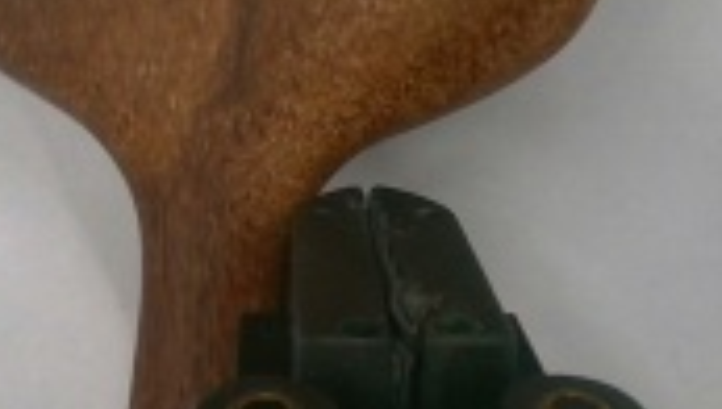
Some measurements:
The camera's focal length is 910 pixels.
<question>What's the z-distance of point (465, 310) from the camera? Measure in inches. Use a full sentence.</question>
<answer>Looking through the camera, point (465, 310) is about 3.1 in away.</answer>
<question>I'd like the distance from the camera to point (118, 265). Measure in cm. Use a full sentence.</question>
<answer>Point (118, 265) sits 12.3 cm from the camera.</answer>
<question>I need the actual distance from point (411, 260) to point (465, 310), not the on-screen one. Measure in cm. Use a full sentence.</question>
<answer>The segment joining point (411, 260) and point (465, 310) has a length of 1.1 cm.</answer>
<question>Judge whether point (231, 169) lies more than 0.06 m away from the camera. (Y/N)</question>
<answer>Y</answer>
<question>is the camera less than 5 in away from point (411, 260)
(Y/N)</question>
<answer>Y</answer>
